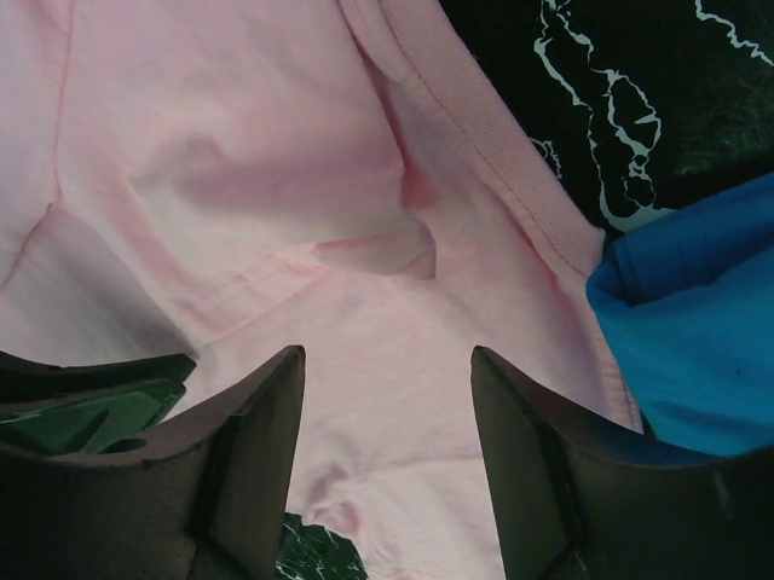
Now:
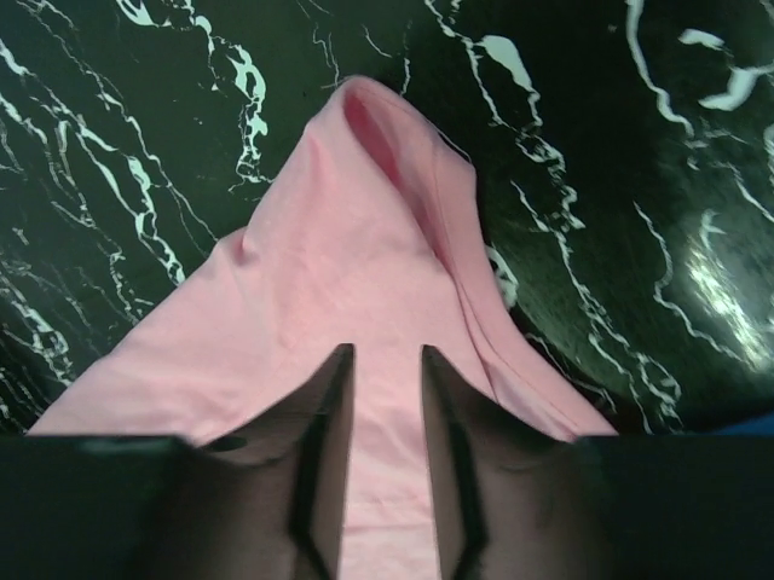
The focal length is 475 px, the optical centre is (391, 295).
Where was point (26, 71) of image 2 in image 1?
out of view
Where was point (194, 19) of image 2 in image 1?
out of view
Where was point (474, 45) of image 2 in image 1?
out of view
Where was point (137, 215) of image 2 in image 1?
out of view
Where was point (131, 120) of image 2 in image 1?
out of view
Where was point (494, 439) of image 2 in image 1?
on the gripper
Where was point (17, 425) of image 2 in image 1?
out of view
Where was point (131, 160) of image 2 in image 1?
out of view
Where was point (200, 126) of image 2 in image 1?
out of view
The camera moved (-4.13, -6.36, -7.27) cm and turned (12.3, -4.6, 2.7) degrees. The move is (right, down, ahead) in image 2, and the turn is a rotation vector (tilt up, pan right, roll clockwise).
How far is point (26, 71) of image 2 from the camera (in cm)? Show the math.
Same point in image 1: out of view, so can't triangulate
Depth ≈ 29.2 cm
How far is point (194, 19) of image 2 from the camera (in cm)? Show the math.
Same point in image 1: out of view, so can't triangulate
Depth ≈ 23.0 cm
